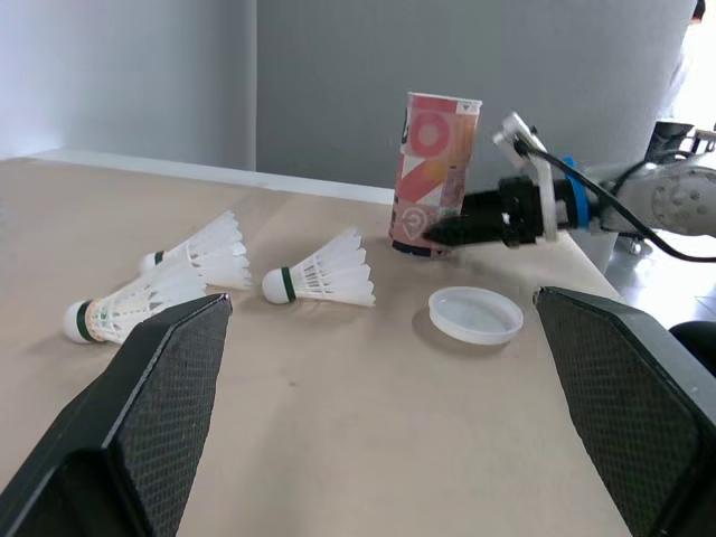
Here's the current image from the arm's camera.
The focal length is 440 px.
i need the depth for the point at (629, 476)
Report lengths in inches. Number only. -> 2.7
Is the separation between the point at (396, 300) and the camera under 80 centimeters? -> yes
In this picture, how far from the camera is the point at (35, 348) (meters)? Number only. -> 0.243
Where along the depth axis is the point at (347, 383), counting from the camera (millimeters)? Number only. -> 240
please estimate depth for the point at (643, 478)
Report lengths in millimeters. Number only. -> 65
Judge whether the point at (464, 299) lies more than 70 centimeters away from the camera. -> no
